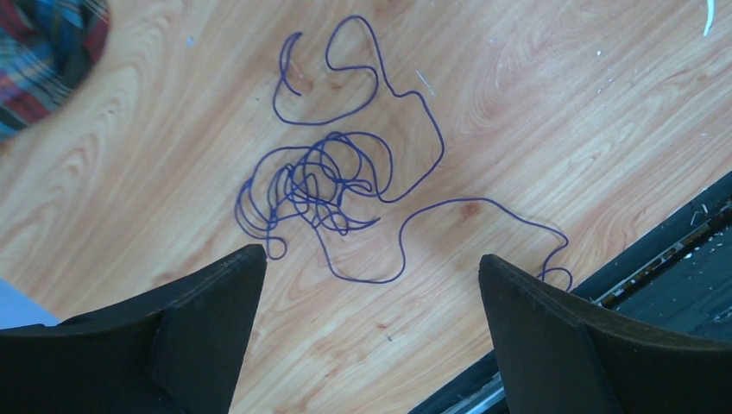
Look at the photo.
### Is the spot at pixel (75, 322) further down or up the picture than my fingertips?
Down.

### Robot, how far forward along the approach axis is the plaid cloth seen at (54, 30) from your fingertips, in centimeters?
17.2

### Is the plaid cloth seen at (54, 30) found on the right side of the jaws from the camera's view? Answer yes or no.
No.

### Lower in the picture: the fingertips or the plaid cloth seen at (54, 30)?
The fingertips.

